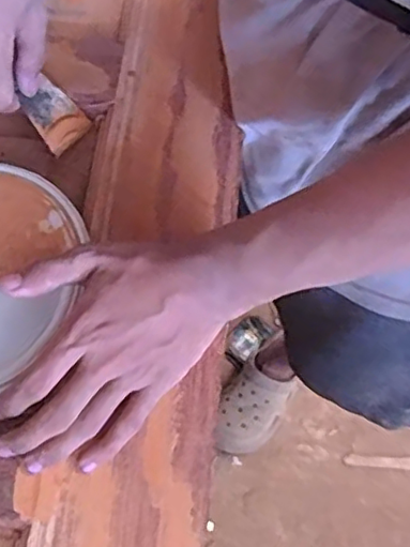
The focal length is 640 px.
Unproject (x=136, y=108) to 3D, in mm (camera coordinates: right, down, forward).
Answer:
(-54, -127, 481)

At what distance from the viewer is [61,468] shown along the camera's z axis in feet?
1.249

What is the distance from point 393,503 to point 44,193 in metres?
1.041

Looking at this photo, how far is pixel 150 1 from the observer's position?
52.9 centimetres

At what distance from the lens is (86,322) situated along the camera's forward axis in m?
0.367

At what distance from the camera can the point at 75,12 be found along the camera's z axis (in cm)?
52.7

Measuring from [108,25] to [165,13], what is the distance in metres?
0.048

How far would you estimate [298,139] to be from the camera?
0.459 m

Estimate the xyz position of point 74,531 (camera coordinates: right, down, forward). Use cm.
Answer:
(-7.7, 14.8, 36.9)

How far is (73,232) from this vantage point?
1.409 ft

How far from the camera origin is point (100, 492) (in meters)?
0.378

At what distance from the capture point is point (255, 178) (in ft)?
1.742

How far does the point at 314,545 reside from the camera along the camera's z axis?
1220 mm

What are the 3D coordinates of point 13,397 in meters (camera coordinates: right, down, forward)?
(-0.111, 0.071, 0.360)
